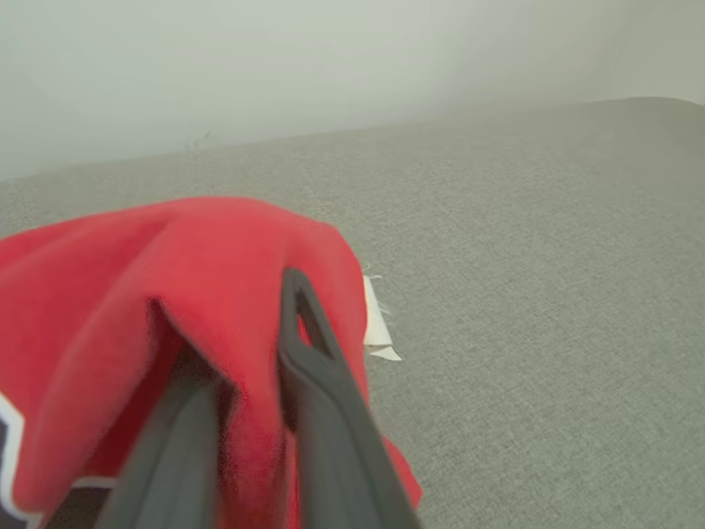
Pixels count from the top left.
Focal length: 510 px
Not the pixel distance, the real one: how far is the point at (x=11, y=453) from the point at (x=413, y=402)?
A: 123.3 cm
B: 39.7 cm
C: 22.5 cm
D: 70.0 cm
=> C: 22.5 cm
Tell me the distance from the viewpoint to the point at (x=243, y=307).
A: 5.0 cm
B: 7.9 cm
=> B: 7.9 cm
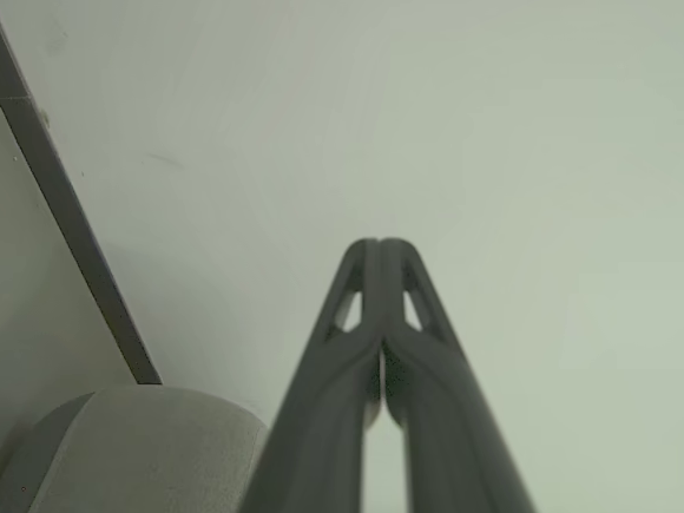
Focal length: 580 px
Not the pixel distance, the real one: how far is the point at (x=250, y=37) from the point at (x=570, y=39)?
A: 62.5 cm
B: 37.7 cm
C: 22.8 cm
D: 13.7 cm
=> B: 37.7 cm
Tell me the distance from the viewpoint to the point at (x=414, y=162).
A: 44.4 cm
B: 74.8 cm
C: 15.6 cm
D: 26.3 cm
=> B: 74.8 cm
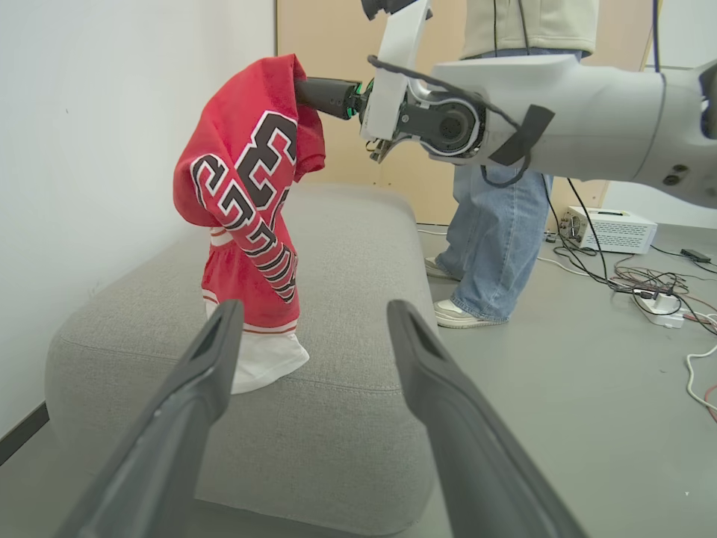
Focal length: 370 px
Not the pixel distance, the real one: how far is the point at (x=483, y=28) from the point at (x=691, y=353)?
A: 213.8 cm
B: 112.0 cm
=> B: 112.0 cm
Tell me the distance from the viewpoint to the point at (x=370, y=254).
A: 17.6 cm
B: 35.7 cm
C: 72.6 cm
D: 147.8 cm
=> C: 72.6 cm
